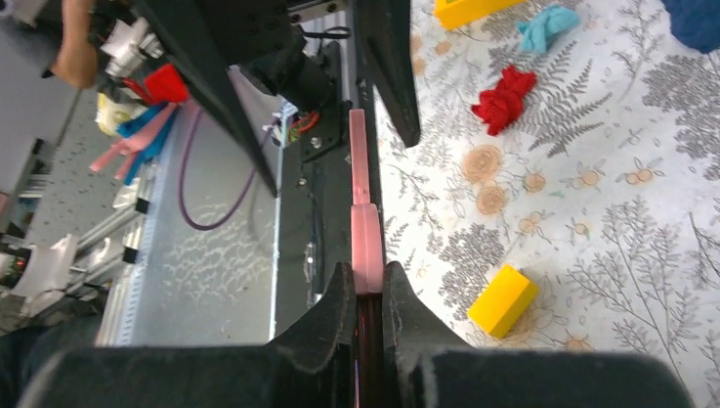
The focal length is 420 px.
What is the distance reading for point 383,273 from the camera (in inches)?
5.01

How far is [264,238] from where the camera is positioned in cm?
56.1

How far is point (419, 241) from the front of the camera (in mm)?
407

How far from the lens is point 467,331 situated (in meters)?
0.341

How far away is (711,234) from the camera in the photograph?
26.4 cm

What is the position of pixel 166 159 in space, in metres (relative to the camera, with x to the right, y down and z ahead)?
(-0.395, -0.089, 0.878)

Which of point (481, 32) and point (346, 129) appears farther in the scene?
point (346, 129)

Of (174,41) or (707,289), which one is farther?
(707,289)

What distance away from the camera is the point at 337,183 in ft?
1.682

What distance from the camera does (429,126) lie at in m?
0.460

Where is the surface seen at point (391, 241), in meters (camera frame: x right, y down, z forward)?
(0.032, 0.038, 0.430)

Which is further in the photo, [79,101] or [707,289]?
[79,101]

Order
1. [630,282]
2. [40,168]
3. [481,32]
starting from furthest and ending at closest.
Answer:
[40,168] → [481,32] → [630,282]

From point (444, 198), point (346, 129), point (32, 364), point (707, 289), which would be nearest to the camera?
point (707, 289)

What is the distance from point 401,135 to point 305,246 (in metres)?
0.322

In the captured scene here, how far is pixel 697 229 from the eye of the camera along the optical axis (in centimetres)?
27.0

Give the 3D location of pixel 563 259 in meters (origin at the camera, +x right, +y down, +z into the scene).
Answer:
(0.156, 0.043, 0.317)

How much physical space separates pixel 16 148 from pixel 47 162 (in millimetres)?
131

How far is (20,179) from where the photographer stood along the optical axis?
1.995 m

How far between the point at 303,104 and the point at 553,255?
0.378 m

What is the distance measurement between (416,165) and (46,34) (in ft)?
4.785

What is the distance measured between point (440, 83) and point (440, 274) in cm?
22.1

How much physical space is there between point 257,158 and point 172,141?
0.801m
